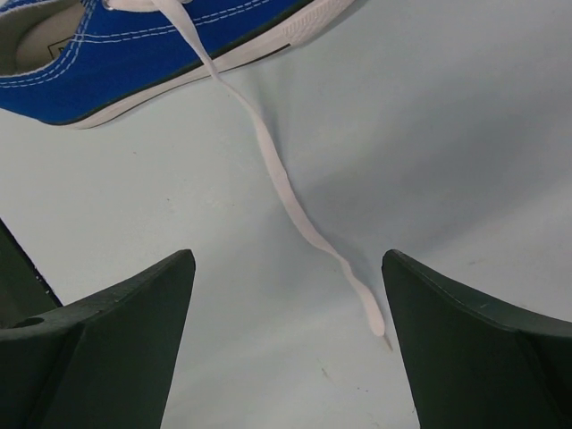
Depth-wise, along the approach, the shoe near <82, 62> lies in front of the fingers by 0.08 m.
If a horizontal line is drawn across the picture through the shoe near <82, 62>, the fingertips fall below it.
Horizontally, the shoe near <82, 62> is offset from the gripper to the left.
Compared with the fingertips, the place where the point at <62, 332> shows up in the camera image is lower.
